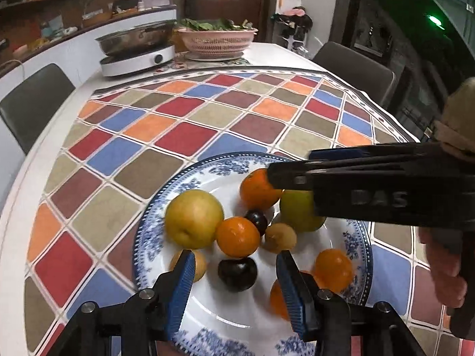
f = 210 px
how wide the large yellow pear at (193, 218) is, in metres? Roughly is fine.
approximately 0.04 metres
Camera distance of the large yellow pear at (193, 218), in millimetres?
approximately 147 millimetres
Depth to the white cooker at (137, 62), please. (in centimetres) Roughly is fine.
approximately 43 centimetres
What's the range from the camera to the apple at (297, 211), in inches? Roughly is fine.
approximately 7 inches
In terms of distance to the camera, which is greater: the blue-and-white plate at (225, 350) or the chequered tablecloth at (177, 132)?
the chequered tablecloth
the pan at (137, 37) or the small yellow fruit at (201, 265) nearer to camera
the small yellow fruit
